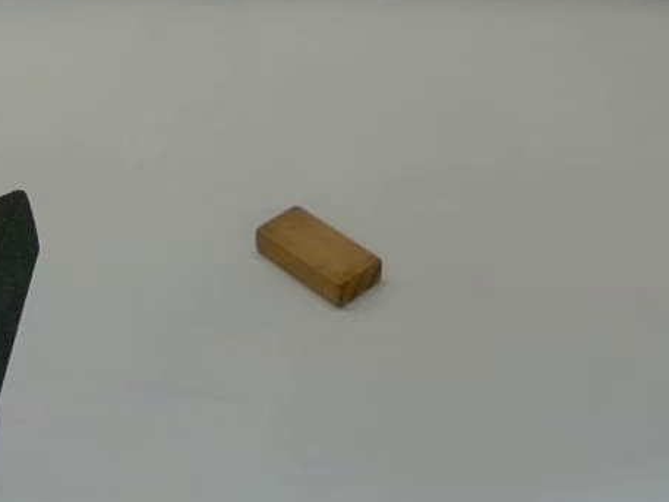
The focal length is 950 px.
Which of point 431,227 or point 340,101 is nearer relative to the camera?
point 431,227

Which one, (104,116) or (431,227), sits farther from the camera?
(104,116)

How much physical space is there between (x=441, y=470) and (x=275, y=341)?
0.318 ft

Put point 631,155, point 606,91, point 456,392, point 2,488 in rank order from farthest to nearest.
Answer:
point 606,91, point 631,155, point 456,392, point 2,488

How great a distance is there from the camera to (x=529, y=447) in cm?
37.4

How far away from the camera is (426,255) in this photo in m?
0.465

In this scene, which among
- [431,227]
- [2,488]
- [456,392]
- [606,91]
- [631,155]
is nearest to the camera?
[2,488]

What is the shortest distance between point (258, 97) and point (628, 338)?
27.4 cm

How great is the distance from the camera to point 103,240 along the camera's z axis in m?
0.472

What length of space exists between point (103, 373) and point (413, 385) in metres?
0.132

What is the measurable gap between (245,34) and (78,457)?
14.37 inches

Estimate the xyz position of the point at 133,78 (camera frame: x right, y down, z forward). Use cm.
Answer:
(-12.8, -11.0, 59.9)

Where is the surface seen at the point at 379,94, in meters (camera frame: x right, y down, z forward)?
(0.027, -0.097, 0.586)

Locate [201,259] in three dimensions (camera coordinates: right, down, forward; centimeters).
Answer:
(-6.5, 0.4, 46.1)

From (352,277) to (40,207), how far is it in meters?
0.175

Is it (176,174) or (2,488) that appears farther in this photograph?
(176,174)

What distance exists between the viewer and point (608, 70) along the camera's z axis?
0.612 m

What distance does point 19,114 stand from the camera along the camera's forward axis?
1.849 feet

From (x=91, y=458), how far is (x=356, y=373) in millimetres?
114

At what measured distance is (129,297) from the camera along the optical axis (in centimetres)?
44.0

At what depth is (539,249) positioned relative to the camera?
0.470 m

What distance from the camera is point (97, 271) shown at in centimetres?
45.2

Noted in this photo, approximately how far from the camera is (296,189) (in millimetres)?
508
